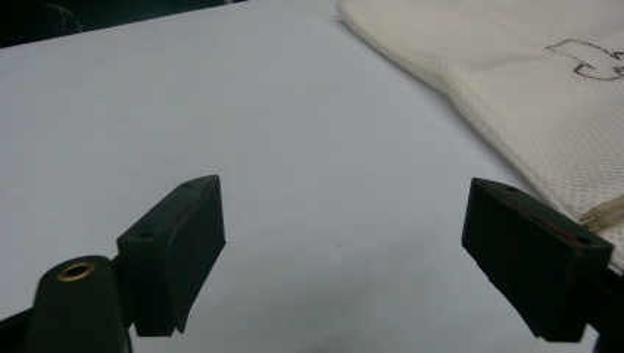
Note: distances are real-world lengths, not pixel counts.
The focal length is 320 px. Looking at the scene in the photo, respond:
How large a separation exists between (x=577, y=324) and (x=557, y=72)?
0.255m

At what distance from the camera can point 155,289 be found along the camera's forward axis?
66 millimetres

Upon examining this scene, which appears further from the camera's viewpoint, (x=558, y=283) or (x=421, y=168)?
(x=421, y=168)

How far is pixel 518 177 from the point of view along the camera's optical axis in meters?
0.188

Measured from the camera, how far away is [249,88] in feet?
0.826

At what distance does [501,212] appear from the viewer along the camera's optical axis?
0.084 metres

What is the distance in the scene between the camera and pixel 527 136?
208mm

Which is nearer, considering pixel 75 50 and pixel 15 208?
pixel 15 208

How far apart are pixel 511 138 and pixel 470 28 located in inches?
6.02

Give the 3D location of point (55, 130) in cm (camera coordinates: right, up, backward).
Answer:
(-18.4, 3.3, -22.6)

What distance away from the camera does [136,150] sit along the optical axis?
21.0cm

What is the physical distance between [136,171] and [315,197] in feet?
0.373

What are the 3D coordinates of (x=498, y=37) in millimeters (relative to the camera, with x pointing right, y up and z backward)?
(171, 129, -292)

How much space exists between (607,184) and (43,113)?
0.377 meters

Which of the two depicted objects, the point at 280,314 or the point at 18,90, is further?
the point at 18,90

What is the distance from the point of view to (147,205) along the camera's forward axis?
0.181 metres

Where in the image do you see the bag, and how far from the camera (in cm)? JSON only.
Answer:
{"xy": [532, 81], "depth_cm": 24.4}

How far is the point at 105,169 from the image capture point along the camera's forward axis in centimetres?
20.0
